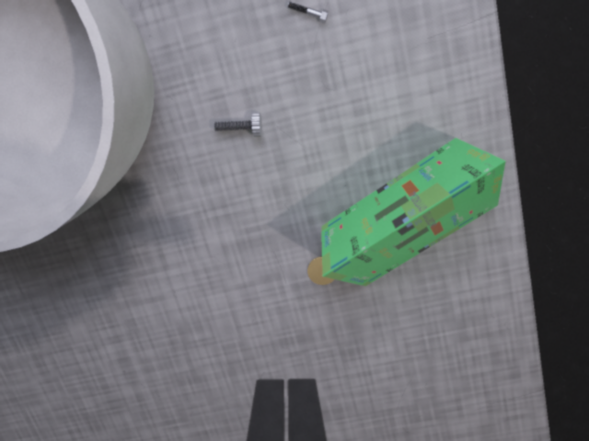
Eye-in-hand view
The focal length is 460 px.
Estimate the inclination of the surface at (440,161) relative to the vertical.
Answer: 0 degrees
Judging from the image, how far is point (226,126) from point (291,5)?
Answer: 7.7 cm
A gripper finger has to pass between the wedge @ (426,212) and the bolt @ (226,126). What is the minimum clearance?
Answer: 6.9 cm
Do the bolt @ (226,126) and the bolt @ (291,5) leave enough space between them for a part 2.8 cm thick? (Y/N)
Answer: Y
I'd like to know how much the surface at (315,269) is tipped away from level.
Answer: 0 degrees
